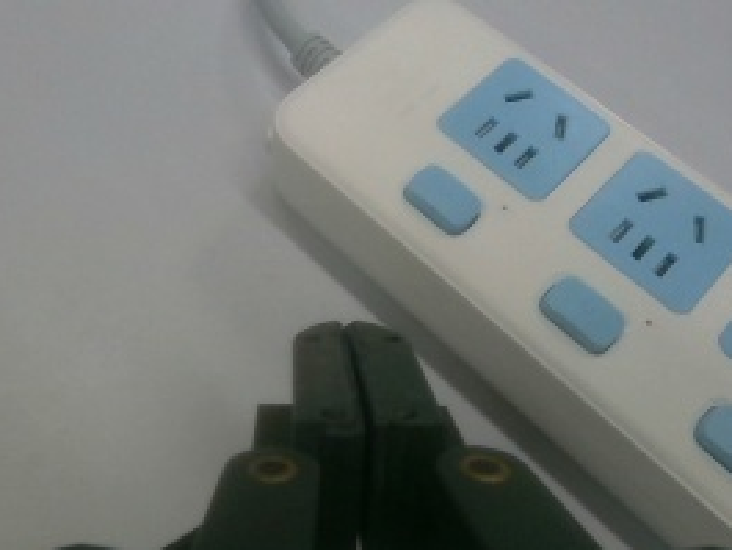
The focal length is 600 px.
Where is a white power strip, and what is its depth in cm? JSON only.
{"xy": [661, 327], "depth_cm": 13.5}
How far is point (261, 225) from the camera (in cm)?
17.6
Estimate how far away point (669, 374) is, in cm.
13.2
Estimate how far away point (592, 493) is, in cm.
15.1
